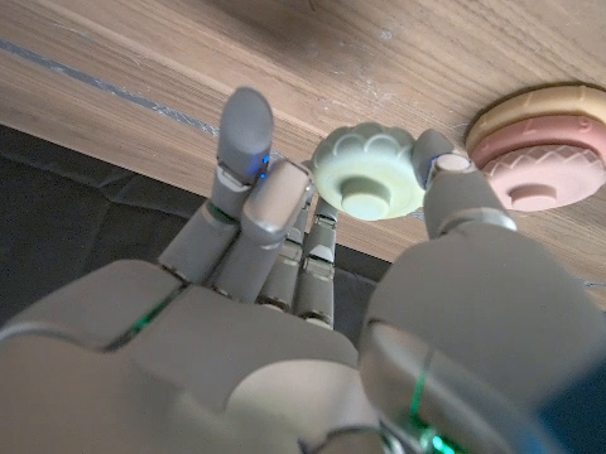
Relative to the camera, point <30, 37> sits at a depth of 0.27 m.
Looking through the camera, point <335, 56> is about 0.21 m away.
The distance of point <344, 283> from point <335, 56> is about 0.49 m.
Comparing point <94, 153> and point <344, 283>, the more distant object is point <344, 283>.
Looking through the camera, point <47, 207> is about 0.47 m away.
